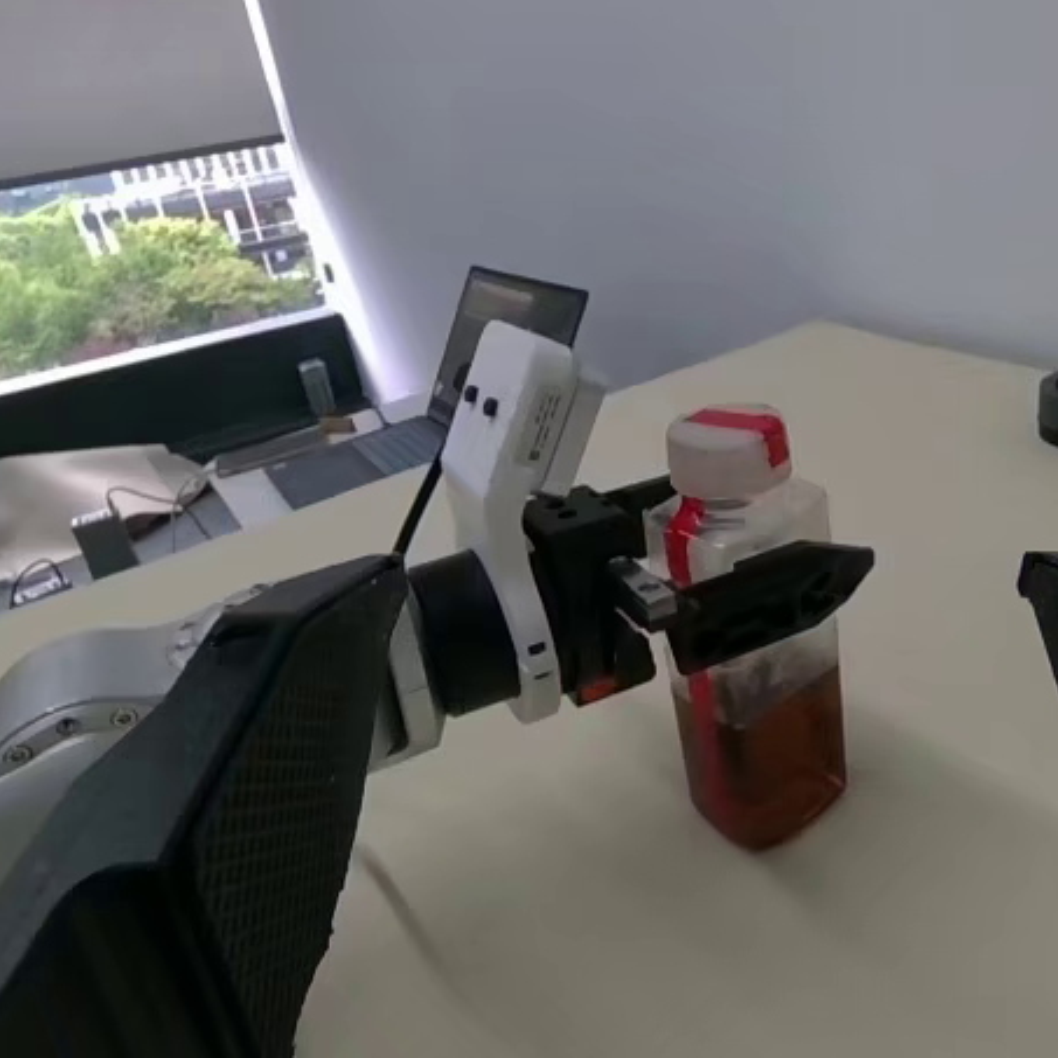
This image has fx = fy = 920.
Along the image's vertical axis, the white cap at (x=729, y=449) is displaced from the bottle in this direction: up.
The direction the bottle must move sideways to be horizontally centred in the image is left.
